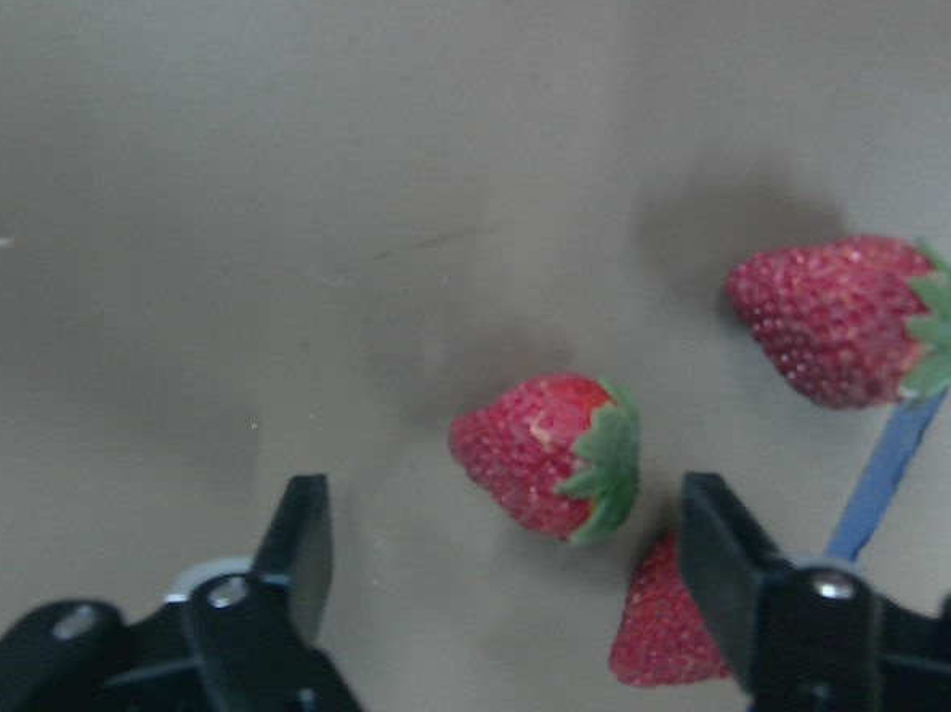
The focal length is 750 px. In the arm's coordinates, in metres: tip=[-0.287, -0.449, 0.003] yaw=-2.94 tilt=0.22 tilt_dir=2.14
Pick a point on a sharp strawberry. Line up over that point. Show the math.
Sharp strawberry: at (664, 647)
Where the gripper would land: (501, 493)
Error right in the image ~ 0.030 m
Error up in the image ~ -0.022 m
Image right, in the arm's axes = (cos(yaw), sin(yaw)) = (cos(-2.94), sin(-2.94)) = (-0.980, -0.200)
Image up, in the arm's axes = (-sin(yaw), cos(yaw)) = (0.200, -0.980)
Move = error right * image right + error up * image up = 0.030 * (-0.980, -0.200) + (-0.022) * (0.200, -0.980) = (-0.034, 0.016) m
Goal = tip + move = (-0.287, -0.449) + (-0.034, 0.016) = (-0.321, -0.433) m
Length of the move = sqrt((-0.034)**2 + 0.016**2) = 0.038 m
Lined up before the move (within 0.02 m)? 0.038 >= 0.02, so no
